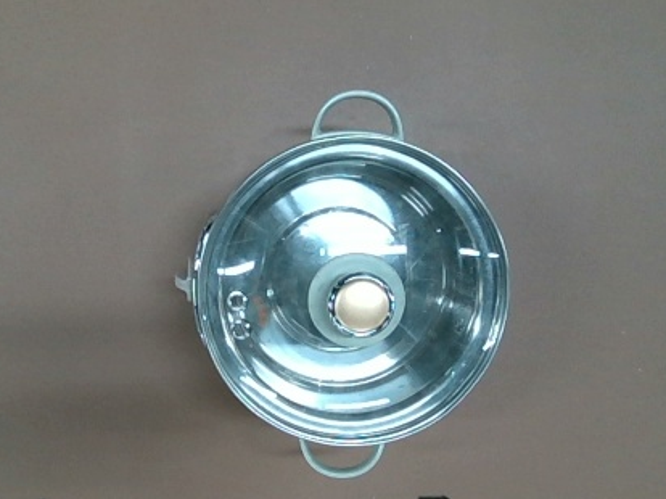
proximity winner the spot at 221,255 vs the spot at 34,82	spot at 221,255
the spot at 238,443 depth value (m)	0.611
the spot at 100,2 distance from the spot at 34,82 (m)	0.098
